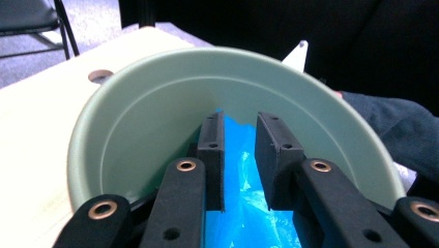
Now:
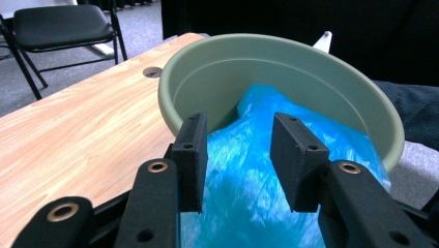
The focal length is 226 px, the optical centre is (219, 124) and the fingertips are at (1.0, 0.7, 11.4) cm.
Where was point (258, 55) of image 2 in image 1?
[225, 72]
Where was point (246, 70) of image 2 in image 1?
[211, 90]
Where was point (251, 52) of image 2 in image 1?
[216, 69]
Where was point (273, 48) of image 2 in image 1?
[243, 64]
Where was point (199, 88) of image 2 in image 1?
[149, 118]
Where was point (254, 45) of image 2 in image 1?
[220, 61]
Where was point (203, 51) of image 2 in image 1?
[159, 67]
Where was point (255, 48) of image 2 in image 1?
[221, 64]
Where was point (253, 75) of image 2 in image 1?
[218, 96]
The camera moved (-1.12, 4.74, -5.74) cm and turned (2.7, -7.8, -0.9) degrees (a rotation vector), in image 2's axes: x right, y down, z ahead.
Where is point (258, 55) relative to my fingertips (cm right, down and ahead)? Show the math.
In image 1: (225, 72)
Lens distortion: small
Without the rotation = (225, 72) rotated by (-2.7, 7.8, 0.9) degrees = (257, 83)
Disparity in y = 83 − 55 = 28 px
Pixels from centre = 83 − 124 = -41 px
Depth = (focal length × move down − pixels from centre × move ahead) / disparity = (226 × 4.74 − (-41) × (-5.74)) / 28 = (1071.24 − 235.34) / 28 = 835.9 / 28 = 29.9 cm
Right of the camera = (x − centre x) × depth / focal length = (258 − 219) × 29.9 / 226 = 5.2 cm
Down from the camera = (y − centre y) × depth / focal length = (55 − 124) × 29.9 / 226 = -9.1 cm
From the fingertips = (right, down, depth) − fingertips = (5.2, -9.1, 29.9) − (1.0, 0.7, 11.4) = (4.2, -9.8, 18.5) cm
Would the fingertips close on that exact spot? no
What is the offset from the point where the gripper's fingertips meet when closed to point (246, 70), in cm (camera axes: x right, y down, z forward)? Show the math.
In image 1: (211, 90)
Lens distortion: small
Without the rotation = (211, 90) rotated by (-2.7, 7.8, 0.9) degrees = (242, 101)
Disparity in y = 101 − 70 = 31 px
Pixels from centre = 101 − 124 = -23 px
Depth = (focal length × move down − pixels from centre × move ahead) / disparity = (226 × 4.74 − (-23) × (-5.74)) / 31 = (1071.24 − 132.02) / 31 = 939.22 / 31 = 30.3 cm
Right of the camera = (x − centre x) × depth / focal length = (246 − 219) × 30.3 / 226 = 3.6 cm
Down from the camera = (y − centre y) × depth / focal length = (70 − 124) × 30.3 / 226 = -7.2 cm
From the fingertips = (right, down, depth) − fingertips = (3.6, -7.2, 30.3) − (1.0, 0.7, 11.4) = (2.6, -7.9, 18.9) cm
Would the fingertips close on that exact spot? no
